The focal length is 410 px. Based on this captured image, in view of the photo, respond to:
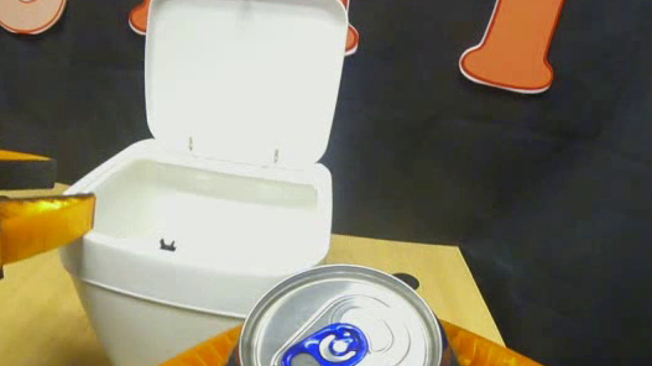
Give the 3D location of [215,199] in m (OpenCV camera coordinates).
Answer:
(-0.124, 0.022, 0.434)

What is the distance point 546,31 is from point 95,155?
840 millimetres

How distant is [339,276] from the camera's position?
127mm

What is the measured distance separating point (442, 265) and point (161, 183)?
54.3cm

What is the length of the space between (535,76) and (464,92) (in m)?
0.118

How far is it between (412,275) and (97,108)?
674 mm

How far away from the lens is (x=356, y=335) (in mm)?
113

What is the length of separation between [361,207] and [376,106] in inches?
8.82

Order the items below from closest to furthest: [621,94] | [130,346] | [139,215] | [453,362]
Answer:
[453,362] → [130,346] → [139,215] → [621,94]

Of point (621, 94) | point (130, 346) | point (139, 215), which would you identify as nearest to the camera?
point (130, 346)

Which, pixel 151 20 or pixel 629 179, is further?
pixel 629 179

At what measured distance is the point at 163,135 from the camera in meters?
0.394

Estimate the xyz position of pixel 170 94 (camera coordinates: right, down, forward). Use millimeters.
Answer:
(-158, -99, 369)

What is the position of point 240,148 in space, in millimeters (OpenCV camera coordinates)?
(-89, -39, 403)

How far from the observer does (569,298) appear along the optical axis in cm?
66.1

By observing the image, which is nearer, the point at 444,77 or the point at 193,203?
the point at 193,203

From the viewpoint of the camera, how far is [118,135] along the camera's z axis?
66.2 centimetres

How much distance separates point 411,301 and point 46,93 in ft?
2.630

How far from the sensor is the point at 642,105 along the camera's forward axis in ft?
1.633

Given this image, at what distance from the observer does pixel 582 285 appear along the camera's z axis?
637 millimetres

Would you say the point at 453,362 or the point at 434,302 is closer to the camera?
the point at 453,362

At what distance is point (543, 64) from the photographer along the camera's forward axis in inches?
20.07

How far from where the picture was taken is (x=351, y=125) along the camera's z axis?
2.012ft
